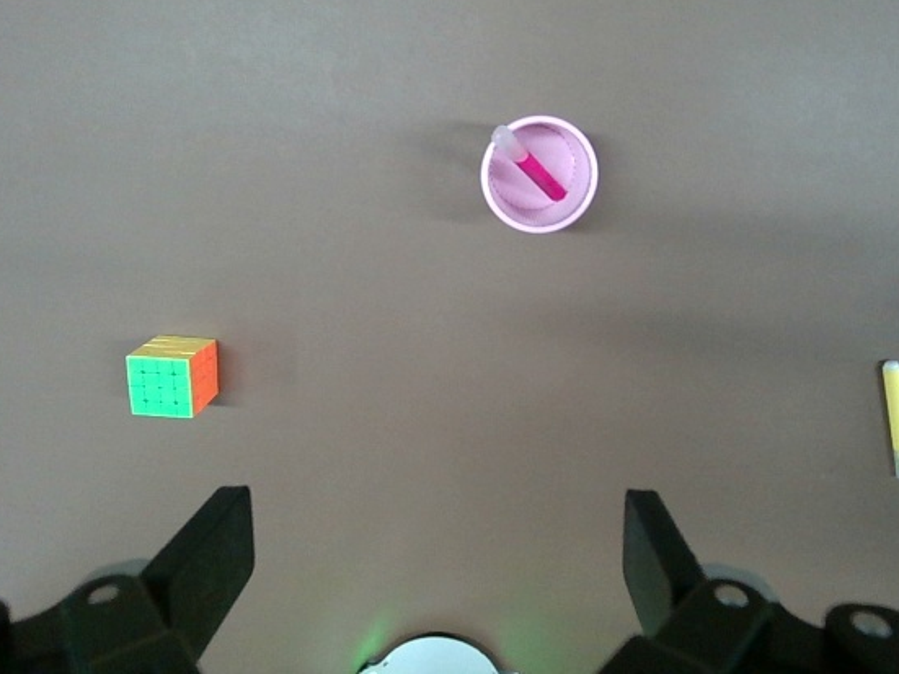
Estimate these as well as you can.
From the fingertips, how would one move along the gripper's axes to arrive at the pink cup? -> 0.05 meters right, then 0.10 meters up, then 0.42 meters forward.
Would the gripper still be short of the pink marker after advancing 0.6 meters in the direction it points? -> No.
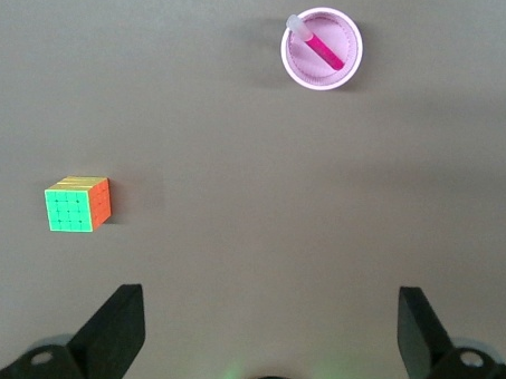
From the fingertips, how would one move along the gripper's axes to arrive at the pink marker? -> 0.01 meters right, then 0.17 meters up, then 0.31 meters forward.
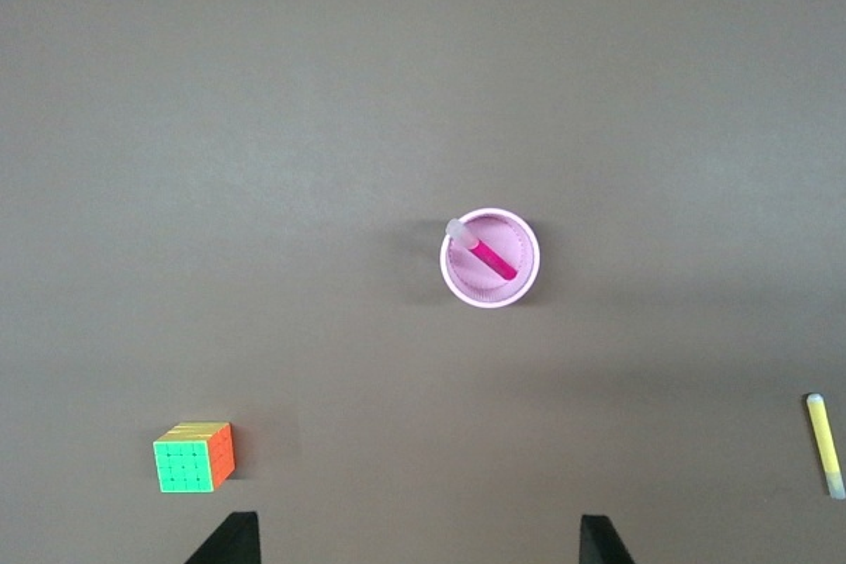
From the fingertips, how would one move along the gripper's axes to arrive at the pink marker? -> 0.01 meters right, then 0.13 meters up, then 0.32 meters forward.
